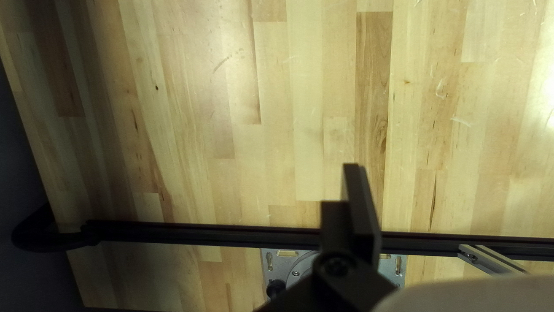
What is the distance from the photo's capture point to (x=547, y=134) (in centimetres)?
46.1

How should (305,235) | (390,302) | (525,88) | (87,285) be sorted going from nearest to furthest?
1. (390,302)
2. (525,88)
3. (305,235)
4. (87,285)

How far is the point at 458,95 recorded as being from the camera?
463 millimetres

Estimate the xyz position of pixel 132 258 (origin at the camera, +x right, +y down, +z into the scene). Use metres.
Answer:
(-0.201, 0.143, 0.634)

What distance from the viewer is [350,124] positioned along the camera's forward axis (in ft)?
1.631

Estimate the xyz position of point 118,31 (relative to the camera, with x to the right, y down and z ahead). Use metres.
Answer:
(-0.169, -0.132, 0.504)

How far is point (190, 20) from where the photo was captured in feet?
1.588

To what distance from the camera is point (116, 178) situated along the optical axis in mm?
584

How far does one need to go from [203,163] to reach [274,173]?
0.088 metres

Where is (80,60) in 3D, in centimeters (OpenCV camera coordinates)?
(-21.8, -10.6, 52.5)

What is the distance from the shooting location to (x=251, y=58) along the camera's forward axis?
0.488 meters

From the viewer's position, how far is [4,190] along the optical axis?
0.581 meters

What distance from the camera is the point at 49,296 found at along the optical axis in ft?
2.127

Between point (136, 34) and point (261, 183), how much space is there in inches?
8.41

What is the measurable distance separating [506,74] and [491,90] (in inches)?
0.84

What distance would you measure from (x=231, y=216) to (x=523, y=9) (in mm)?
395

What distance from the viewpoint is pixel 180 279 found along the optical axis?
63.6 centimetres

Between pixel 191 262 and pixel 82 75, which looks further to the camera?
pixel 191 262

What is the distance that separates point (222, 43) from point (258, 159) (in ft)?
0.448

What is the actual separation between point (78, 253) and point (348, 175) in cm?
61.1

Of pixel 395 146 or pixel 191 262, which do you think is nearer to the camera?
pixel 395 146

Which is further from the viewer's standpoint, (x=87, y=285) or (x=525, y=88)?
(x=87, y=285)

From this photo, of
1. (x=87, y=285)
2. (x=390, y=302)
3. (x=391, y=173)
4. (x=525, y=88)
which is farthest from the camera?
(x=87, y=285)
